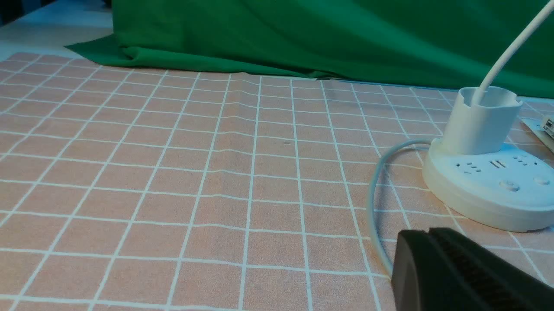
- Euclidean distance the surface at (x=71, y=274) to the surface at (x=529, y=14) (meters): 0.635
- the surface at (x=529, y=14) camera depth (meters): 0.550
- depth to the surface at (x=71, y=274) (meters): 0.262
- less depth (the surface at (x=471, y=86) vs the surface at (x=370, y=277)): surface at (x=370, y=277)
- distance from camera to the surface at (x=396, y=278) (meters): 0.115
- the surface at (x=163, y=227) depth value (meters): 0.306
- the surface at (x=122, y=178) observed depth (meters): 0.351
